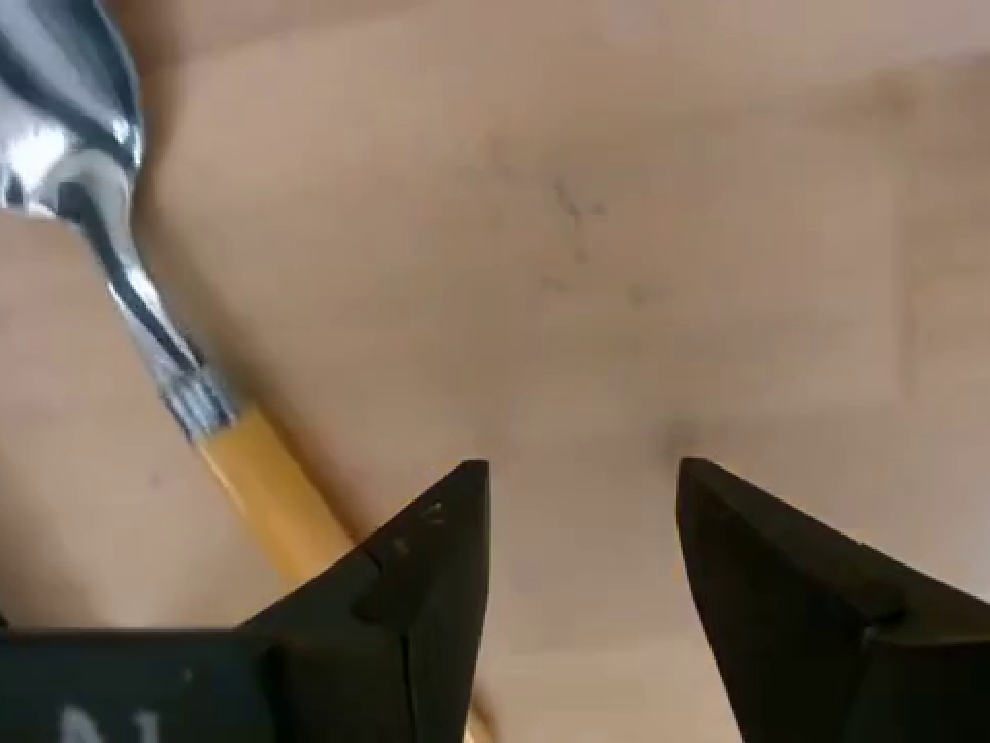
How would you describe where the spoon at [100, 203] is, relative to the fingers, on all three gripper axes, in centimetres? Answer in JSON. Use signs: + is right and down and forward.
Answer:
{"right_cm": -7.1, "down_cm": -4.6, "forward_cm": 0.4}
